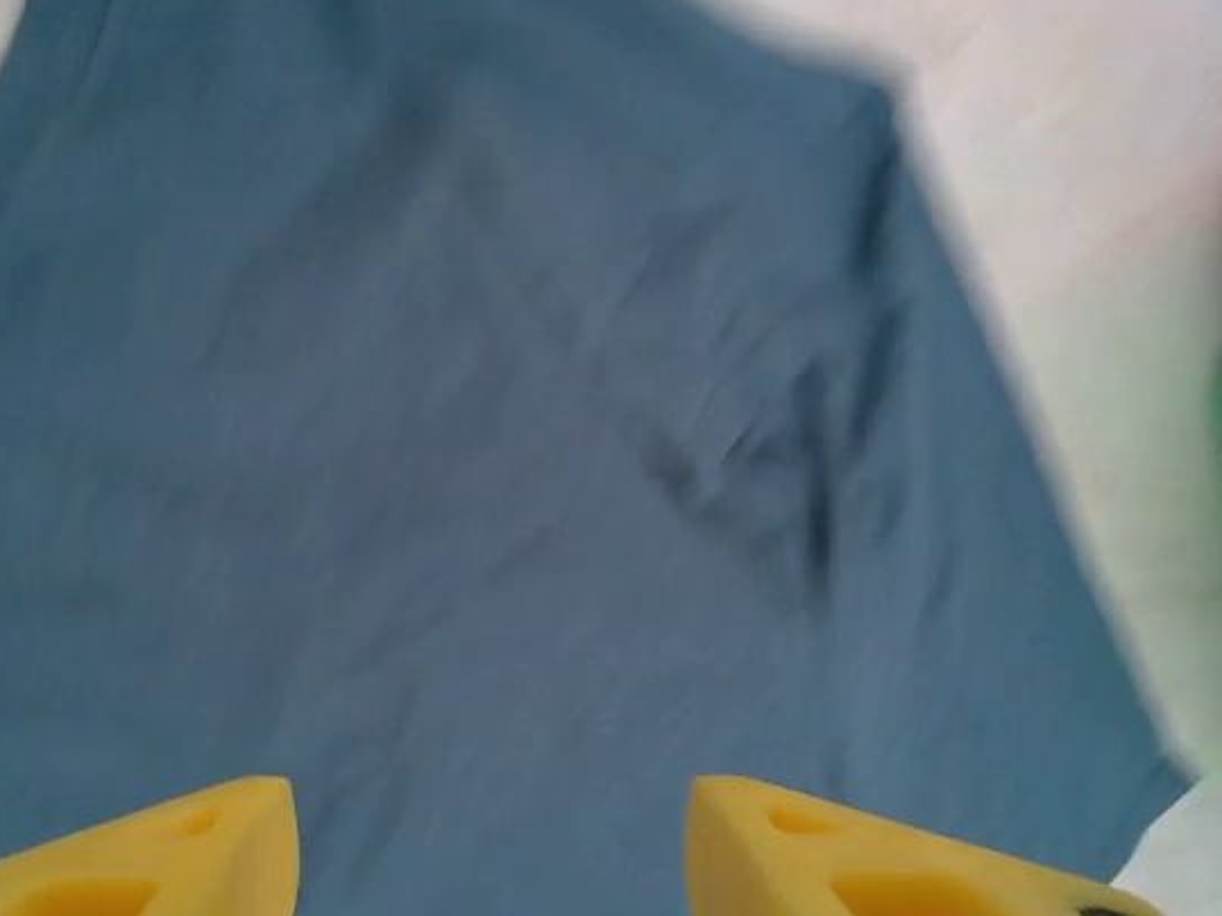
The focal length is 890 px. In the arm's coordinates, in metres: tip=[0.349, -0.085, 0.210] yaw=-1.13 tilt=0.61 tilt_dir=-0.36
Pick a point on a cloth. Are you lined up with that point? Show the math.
Cloth: at (418, 379)
Spot straight below the gripper: (199, 582)
Gap right in the picture ~ 0.069 m
Gap up in the picture ~ 0.062 m
Picture right, in the arm's axes = (cos(yaw), sin(yaw)) = (cos(-1.13), sin(-1.13)) = (0.427, -0.904)
Picture up, in the arm's axes = (-sin(yaw), cos(yaw)) = (0.904, 0.427)
Move = gap right * picture right + gap up * picture up = 0.069 * (0.427, -0.904) + 0.062 * (0.904, 0.427) = (0.086, -0.036) m
Goal = tip + move = (0.349, -0.085) + (0.086, -0.036) = (0.435, -0.121) m
Distance to move = sqrt(0.086**2 + (-0.036)**2) = 0.093 m
Lined up (within 0.02 m)? 0.093 >= 0.02, so no
